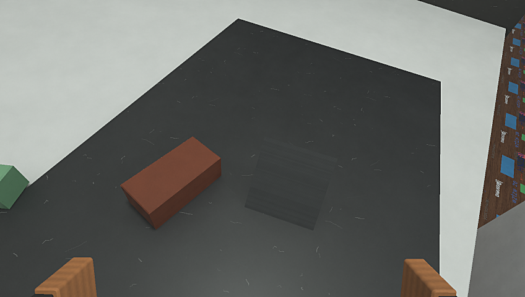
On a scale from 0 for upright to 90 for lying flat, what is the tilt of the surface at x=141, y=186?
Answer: 90 degrees
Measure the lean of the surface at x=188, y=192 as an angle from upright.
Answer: 0 degrees
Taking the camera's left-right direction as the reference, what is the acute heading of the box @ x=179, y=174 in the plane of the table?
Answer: 50 degrees
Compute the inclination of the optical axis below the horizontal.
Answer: 49 degrees
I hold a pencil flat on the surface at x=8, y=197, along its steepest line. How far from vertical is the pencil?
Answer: 0 degrees
